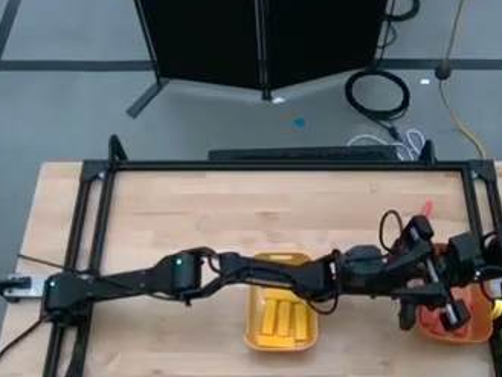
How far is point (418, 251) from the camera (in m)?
0.752
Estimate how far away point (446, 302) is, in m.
0.728
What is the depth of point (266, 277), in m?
0.866
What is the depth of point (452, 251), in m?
0.730
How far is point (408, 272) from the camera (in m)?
0.872
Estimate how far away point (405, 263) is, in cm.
75.1
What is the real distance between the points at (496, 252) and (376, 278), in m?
0.248
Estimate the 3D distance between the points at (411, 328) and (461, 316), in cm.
22.4
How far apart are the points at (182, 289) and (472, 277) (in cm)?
46.7
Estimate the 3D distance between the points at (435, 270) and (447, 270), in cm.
1.8
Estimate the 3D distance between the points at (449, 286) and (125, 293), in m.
0.560
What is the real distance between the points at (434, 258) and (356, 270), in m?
0.143
